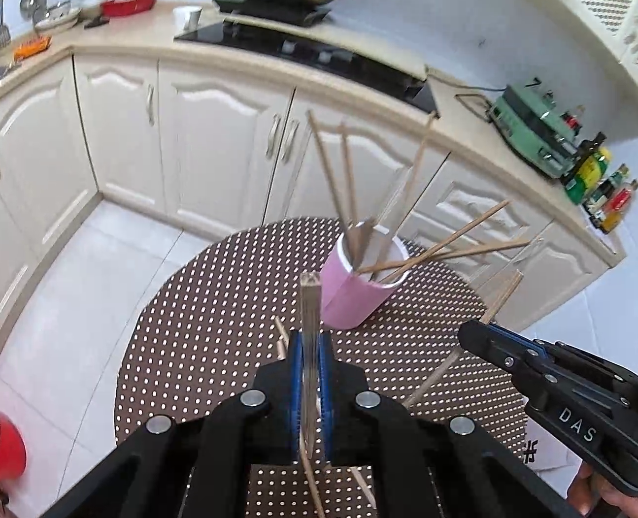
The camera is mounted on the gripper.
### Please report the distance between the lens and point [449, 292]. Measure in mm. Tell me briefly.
Point [449, 292] has a depth from the camera of 446 mm.

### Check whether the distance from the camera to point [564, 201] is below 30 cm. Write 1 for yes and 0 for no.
0

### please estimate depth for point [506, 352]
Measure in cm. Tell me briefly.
The depth of point [506, 352] is 12.7 cm.

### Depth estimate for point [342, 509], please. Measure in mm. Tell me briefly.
In camera coordinates, point [342, 509] has a depth of 230 mm.

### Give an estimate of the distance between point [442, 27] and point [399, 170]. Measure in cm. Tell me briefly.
In the real scene, point [442, 27] and point [399, 170] are separated by 66.9 cm, point to point.

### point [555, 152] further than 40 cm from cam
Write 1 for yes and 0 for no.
1

